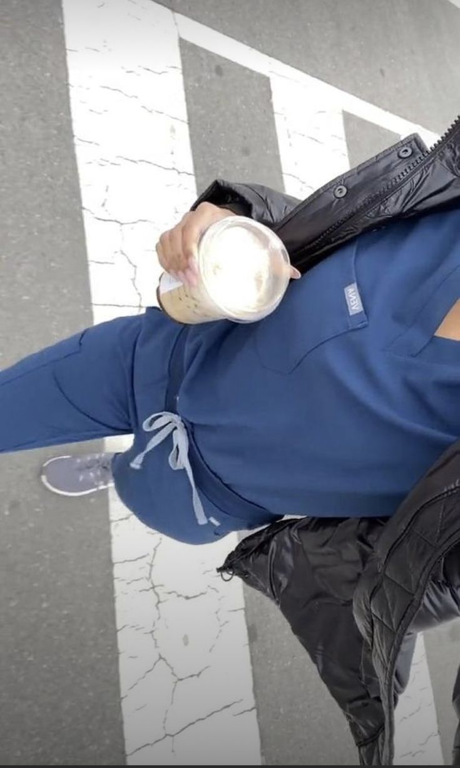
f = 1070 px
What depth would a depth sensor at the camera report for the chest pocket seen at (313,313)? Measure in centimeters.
approx. 92.0 centimeters
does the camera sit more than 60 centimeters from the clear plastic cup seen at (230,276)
yes
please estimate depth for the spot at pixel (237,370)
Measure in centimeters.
approx. 95.8 centimeters
